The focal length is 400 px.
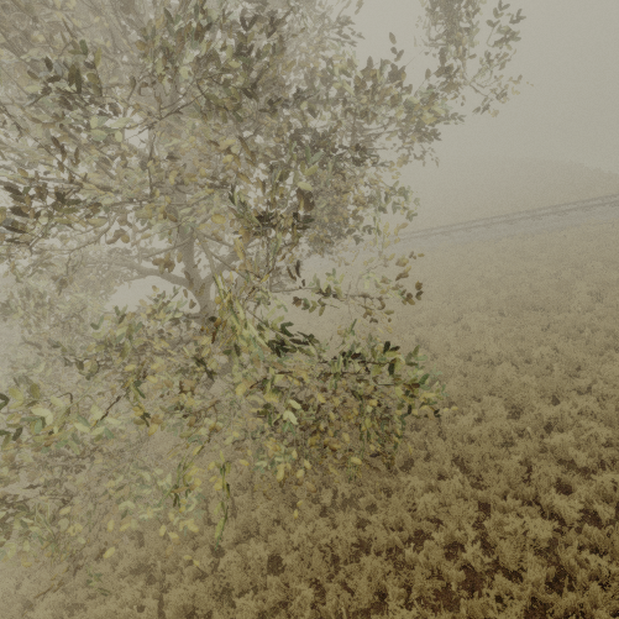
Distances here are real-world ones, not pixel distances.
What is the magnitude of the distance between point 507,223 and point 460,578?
22.3 metres

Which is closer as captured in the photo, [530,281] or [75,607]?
[75,607]

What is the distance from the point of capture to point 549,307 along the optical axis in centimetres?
1490

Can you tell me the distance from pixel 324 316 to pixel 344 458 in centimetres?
1219

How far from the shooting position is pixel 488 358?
1332 cm

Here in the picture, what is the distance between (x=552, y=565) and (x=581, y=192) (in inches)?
1027

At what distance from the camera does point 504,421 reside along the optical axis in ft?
32.8

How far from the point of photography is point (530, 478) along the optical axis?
905cm

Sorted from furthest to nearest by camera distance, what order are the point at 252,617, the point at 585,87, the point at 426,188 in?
the point at 585,87
the point at 426,188
the point at 252,617

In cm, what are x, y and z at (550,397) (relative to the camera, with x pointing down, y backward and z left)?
(234, -1121, -641)

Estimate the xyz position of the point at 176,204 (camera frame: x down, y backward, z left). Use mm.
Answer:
(-1678, -6120, 2143)

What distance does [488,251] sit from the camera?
21.8m

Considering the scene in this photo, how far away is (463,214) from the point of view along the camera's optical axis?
101 ft

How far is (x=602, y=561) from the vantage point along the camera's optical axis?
671 centimetres

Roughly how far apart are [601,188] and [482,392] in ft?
79.7

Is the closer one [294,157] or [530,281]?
[294,157]

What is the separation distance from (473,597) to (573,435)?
179 inches

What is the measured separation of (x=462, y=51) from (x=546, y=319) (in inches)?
392

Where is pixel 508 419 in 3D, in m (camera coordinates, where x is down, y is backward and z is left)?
(2.73, -10.35, -4.91)

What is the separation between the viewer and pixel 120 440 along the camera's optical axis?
9.17 m

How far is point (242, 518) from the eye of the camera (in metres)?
9.37

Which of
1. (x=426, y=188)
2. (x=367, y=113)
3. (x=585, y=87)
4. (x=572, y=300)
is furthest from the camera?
(x=585, y=87)

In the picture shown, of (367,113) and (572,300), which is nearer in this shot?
(367,113)
